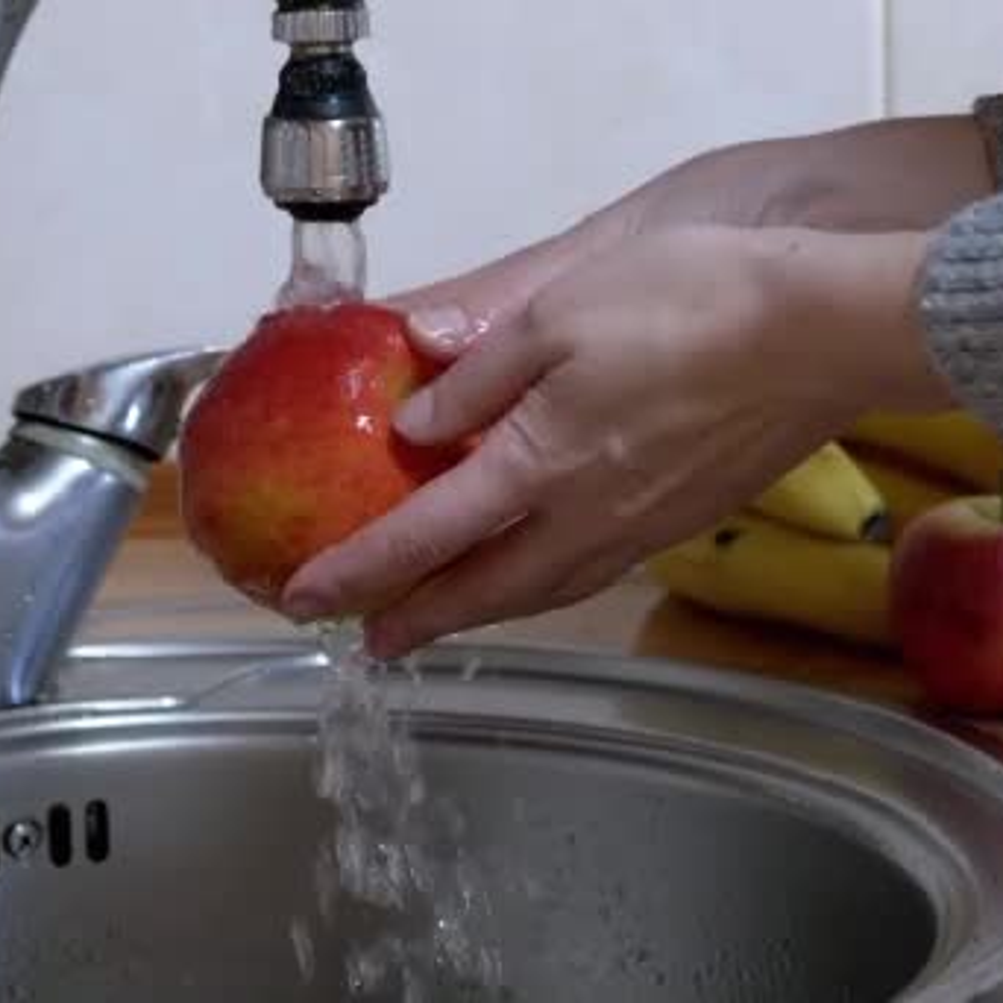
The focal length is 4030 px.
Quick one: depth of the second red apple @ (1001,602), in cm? 125.7
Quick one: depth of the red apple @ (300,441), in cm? 112.5
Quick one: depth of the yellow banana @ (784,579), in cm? 137.0
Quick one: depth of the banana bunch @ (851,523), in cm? 136.1
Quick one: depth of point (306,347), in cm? 114.2
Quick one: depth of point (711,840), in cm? 126.7
